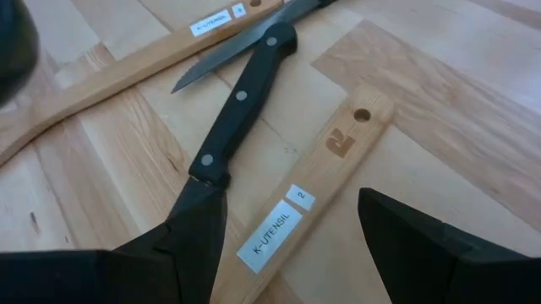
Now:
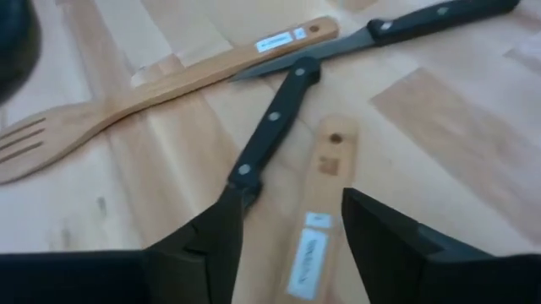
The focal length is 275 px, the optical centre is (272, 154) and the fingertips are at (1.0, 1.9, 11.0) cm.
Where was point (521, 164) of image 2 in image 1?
[477, 113]
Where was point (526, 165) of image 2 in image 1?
[482, 114]
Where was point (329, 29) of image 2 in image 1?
[271, 2]
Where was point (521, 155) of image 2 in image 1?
[477, 103]
